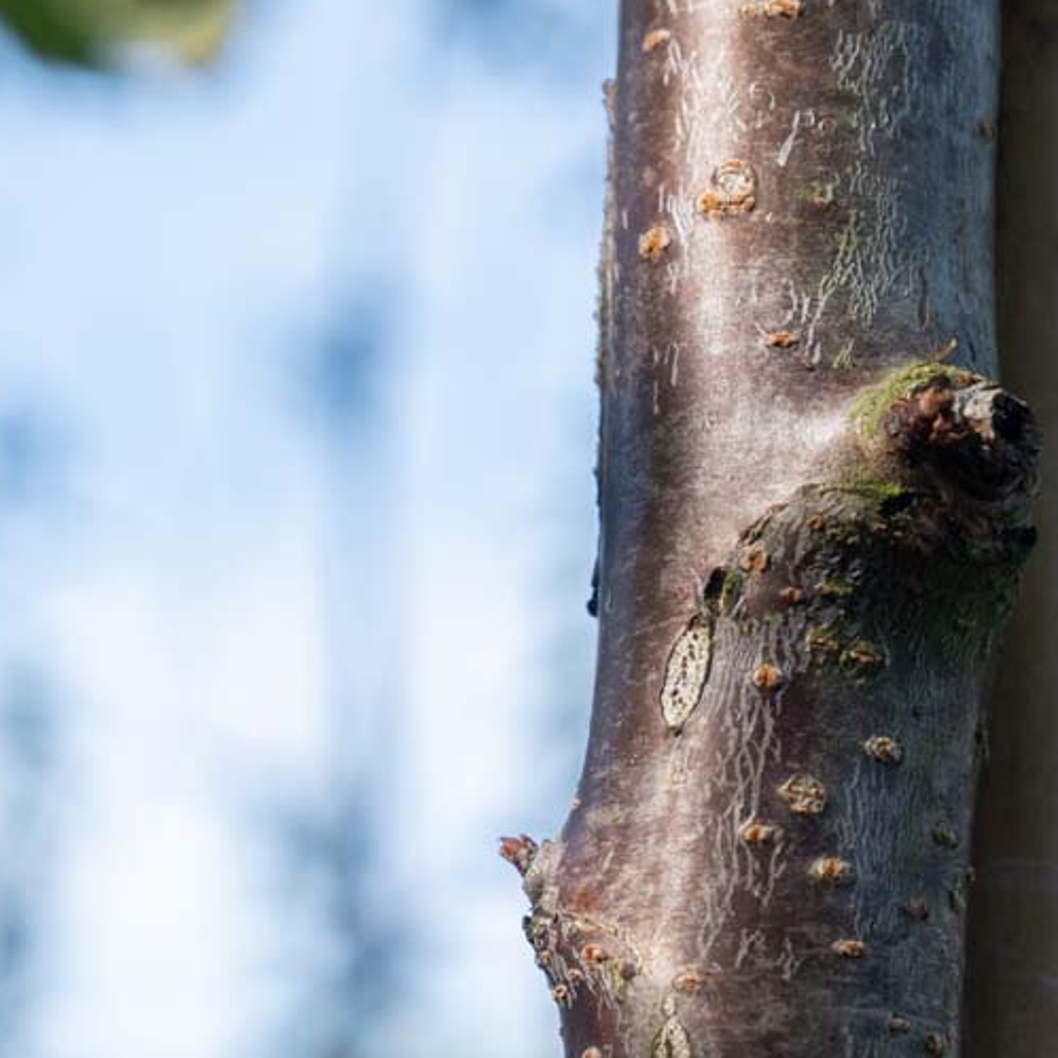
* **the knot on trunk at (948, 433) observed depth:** 43.3 cm
